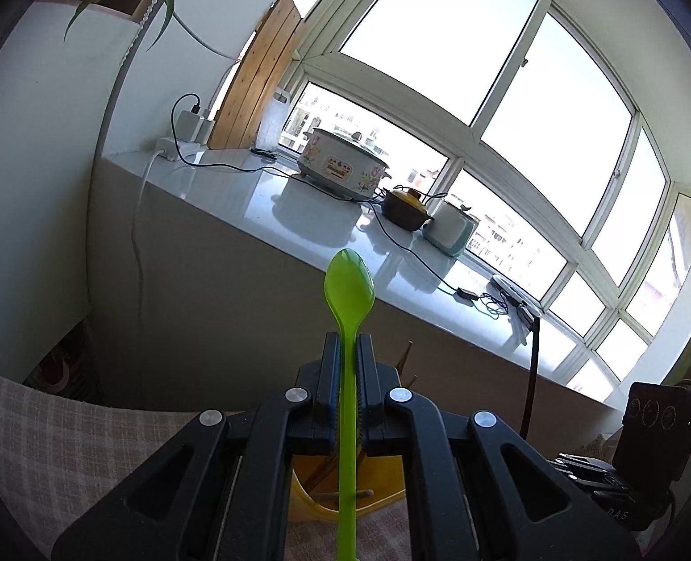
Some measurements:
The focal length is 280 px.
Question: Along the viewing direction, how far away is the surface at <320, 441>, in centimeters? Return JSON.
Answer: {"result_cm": 6.6}

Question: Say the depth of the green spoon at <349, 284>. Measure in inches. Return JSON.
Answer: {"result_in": 5.1}

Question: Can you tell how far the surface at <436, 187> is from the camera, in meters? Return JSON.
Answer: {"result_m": 0.997}

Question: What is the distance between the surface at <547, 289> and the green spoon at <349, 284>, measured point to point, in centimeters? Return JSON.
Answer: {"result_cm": 153.8}

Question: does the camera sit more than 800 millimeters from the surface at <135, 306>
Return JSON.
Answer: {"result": false}

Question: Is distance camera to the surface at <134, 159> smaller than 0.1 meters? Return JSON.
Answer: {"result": false}

